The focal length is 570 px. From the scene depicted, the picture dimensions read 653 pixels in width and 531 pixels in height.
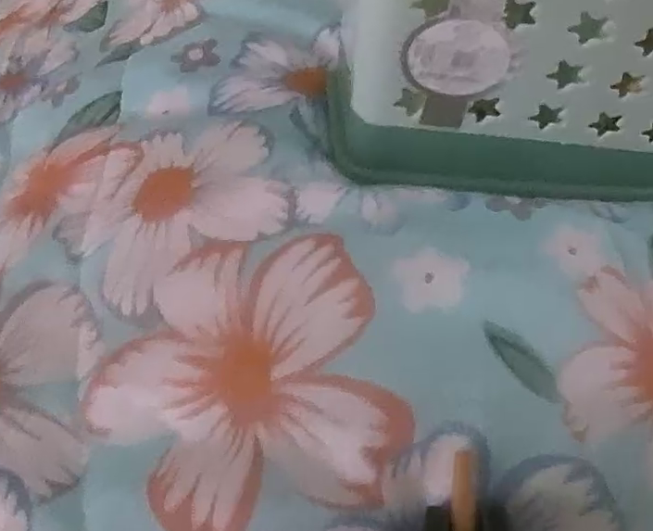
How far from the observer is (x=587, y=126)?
0.483 feet

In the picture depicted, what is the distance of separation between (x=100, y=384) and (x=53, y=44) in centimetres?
19.3

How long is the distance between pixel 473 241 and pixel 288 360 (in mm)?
56

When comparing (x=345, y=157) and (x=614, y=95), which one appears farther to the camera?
(x=345, y=157)

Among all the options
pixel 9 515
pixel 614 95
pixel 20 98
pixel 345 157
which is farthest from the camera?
pixel 20 98

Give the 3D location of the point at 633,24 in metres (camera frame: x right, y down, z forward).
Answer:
(0.068, -0.063, 0.115)

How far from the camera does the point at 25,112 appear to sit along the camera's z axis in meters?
0.204

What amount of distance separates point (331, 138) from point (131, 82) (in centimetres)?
8.5

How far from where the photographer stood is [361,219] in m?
0.148

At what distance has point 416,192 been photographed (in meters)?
0.157

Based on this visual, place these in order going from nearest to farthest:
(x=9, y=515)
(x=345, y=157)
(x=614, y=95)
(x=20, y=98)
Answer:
1. (x=9, y=515)
2. (x=614, y=95)
3. (x=345, y=157)
4. (x=20, y=98)

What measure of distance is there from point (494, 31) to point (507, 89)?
0.78 inches

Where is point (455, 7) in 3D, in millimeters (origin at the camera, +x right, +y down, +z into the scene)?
(26, -60, 119)

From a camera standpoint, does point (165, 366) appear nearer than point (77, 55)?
Yes

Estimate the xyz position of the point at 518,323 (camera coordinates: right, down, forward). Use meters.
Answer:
(0.045, 0.013, 0.128)

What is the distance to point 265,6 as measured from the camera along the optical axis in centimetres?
21.6

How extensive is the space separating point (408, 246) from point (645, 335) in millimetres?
64

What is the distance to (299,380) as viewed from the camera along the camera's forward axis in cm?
12.2

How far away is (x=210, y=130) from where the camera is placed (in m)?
0.171

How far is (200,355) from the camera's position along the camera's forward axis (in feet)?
0.411

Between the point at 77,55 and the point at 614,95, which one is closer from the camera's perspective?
the point at 614,95

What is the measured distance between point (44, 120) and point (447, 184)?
153 millimetres

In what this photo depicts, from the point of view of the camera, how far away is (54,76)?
0.216 metres
